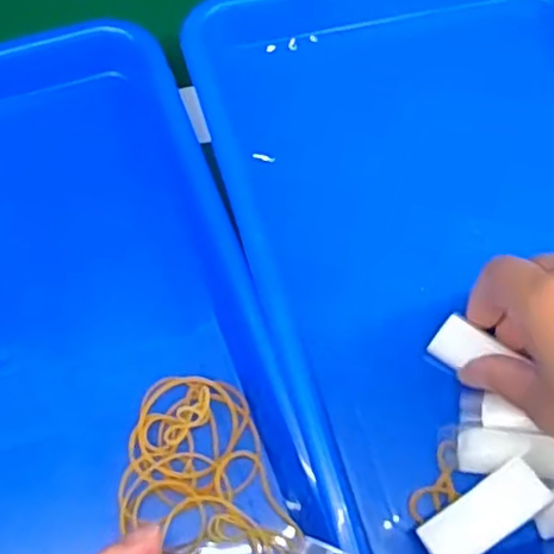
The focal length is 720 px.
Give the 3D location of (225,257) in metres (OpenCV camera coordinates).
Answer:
(-0.027, -0.009, 0.359)

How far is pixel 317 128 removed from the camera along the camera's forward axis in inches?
16.80

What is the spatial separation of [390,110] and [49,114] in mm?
199

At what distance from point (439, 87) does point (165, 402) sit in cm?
25.1

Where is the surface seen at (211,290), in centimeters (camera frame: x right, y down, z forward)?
(-3.4, 0.7, 35.8)

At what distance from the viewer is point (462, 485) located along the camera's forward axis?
32.4 centimetres

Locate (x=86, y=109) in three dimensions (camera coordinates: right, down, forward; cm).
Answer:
(-10.6, -9.3, 39.0)

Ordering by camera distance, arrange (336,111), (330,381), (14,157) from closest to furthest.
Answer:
(330,381), (14,157), (336,111)

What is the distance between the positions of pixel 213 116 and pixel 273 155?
0.130 ft

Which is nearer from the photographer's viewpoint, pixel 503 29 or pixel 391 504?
pixel 391 504

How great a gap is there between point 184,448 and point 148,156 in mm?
155

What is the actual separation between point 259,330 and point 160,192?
91 millimetres

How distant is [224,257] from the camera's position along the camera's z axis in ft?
1.177

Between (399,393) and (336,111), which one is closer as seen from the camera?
(399,393)

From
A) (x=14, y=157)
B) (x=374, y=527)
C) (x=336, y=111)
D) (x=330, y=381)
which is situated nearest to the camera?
(x=374, y=527)

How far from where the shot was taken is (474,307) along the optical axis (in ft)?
1.138

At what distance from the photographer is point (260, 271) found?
1.184 feet

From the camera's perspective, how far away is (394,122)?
1.430ft

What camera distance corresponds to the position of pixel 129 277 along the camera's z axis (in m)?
0.369

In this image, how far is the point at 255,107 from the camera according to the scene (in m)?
0.406

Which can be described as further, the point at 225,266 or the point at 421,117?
the point at 421,117

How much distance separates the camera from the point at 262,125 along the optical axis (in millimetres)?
402

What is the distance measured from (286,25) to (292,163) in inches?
3.43
